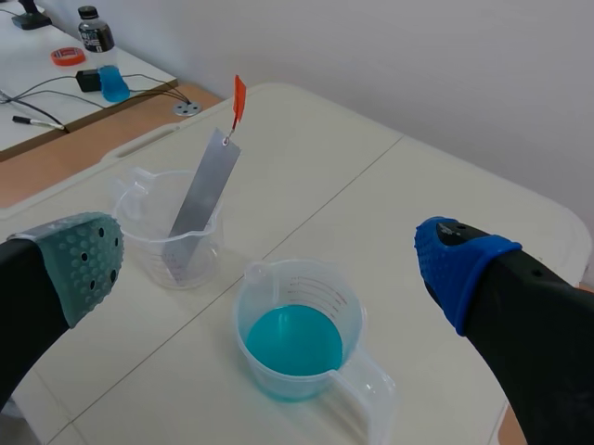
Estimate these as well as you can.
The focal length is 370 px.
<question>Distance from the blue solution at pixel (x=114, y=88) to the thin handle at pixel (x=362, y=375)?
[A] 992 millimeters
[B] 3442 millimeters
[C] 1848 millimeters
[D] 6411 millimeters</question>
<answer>[A] 992 millimeters</answer>
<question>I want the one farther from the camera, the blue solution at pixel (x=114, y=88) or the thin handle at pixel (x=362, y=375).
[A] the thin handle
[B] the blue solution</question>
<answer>[B] the blue solution</answer>
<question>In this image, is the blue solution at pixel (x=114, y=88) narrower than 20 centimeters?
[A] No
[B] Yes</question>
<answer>[B] Yes</answer>
